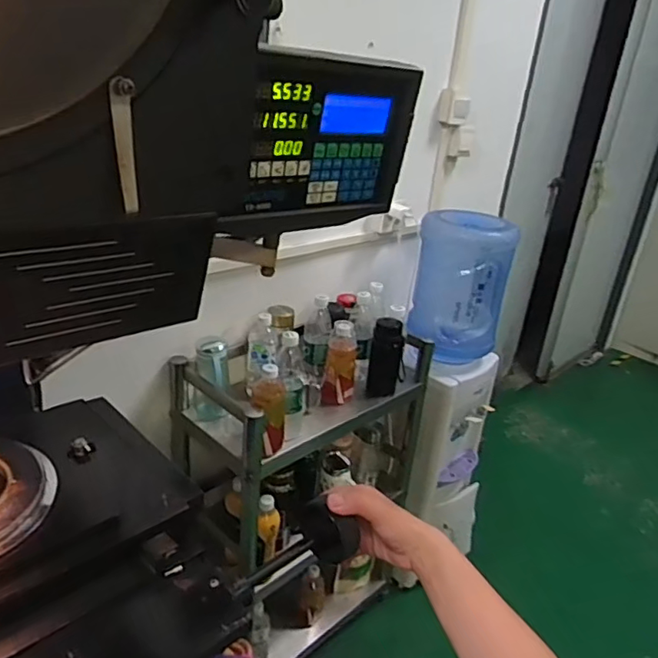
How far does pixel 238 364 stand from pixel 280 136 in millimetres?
820

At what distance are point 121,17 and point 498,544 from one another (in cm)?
191.1

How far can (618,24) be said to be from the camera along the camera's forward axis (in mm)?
2006

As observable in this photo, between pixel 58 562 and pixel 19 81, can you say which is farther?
pixel 58 562

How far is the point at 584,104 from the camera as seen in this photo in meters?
2.276

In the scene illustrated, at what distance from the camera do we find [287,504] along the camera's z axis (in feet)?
4.032

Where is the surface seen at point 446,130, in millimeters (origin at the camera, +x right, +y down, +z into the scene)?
(306, -519, 1478)

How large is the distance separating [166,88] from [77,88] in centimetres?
4.9

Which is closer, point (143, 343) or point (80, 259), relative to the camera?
point (80, 259)

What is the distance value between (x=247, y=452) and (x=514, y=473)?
1.190 meters

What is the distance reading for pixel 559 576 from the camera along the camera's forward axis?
1682mm

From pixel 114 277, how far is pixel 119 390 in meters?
0.898

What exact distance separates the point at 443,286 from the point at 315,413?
1.540 ft

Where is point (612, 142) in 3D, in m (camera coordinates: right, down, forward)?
(1.164, -0.766, 2.324)

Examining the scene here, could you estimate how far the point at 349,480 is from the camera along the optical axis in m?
1.423

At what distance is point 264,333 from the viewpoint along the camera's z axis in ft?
3.957

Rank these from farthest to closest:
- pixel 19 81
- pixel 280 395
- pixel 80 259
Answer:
pixel 280 395
pixel 80 259
pixel 19 81

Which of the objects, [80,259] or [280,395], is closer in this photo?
[80,259]

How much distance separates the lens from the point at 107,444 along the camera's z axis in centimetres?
51.6

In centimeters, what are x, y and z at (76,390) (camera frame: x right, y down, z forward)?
(-49.0, 11.9, 109.8)

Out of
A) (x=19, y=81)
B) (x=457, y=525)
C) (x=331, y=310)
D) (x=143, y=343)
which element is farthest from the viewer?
(x=457, y=525)

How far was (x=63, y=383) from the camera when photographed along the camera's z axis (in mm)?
1087

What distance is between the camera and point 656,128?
231.2 centimetres
